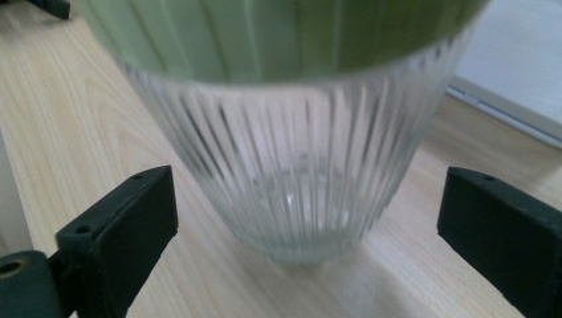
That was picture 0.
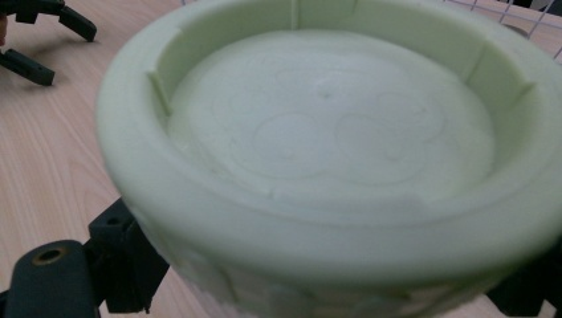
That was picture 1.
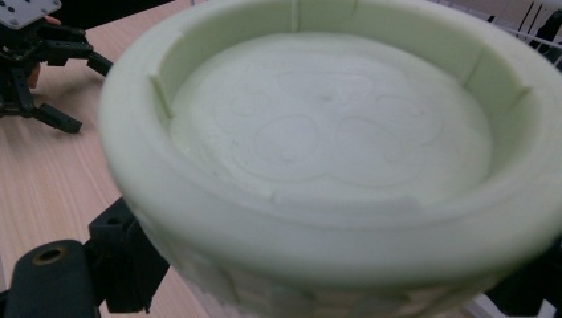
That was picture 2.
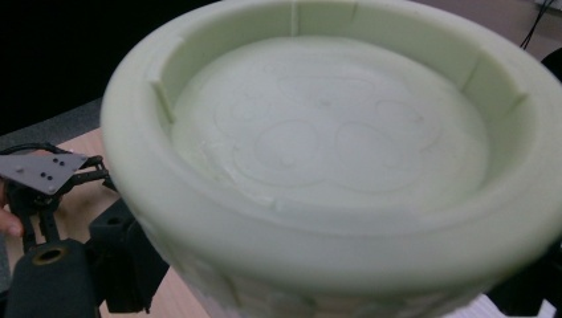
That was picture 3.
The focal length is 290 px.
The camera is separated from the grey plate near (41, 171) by 31.8 centimetres.
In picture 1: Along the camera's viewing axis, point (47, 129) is 26.8 centimetres out.
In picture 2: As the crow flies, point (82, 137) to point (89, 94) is 8.0 centimetres.
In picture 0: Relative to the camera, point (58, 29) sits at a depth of 30.8 centimetres.
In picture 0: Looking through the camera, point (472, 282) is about 13.0 centimetres away.
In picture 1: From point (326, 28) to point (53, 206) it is 22.6 centimetres.
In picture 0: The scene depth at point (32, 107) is 23.4 centimetres.
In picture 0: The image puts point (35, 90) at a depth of 24.8 centimetres.
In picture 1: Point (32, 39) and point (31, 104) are 15.7 centimetres apart.
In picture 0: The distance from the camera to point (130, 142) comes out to 20.2 centimetres.
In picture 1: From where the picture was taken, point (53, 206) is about 21.2 centimetres away.
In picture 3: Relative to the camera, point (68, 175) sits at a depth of 33.6 centimetres.
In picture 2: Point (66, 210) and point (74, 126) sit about 9.9 centimetres from each other.
